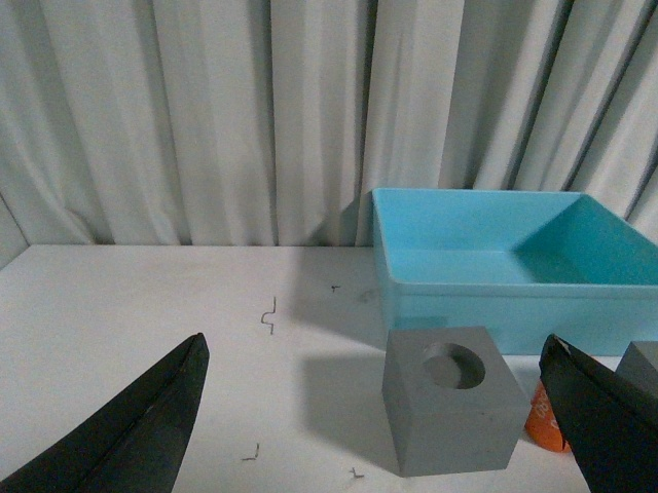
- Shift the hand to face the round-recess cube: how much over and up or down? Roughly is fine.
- Right 8 cm; down 17 cm
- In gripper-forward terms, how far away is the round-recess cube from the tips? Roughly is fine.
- Approximately 12 cm
